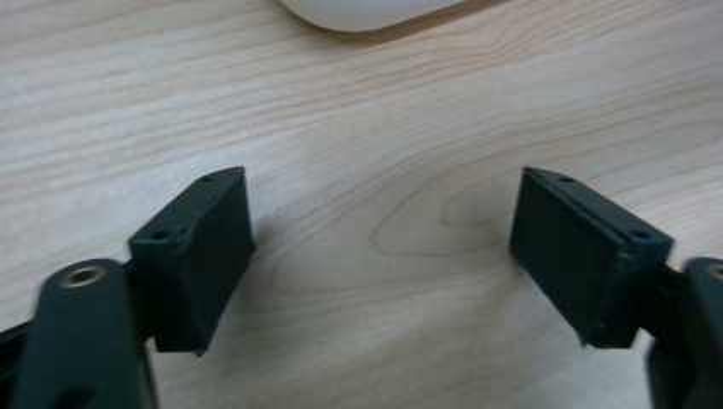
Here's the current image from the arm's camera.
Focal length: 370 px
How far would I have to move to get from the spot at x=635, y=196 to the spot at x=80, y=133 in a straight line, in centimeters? 17.2 cm
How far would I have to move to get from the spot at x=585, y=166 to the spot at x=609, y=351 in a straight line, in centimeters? 5.5 cm
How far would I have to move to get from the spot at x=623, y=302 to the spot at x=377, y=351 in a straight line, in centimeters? 5.4 cm
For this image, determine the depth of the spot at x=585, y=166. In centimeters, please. 11.6 cm
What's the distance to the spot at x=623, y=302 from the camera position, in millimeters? 66 mm
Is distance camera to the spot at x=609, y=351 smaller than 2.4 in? no
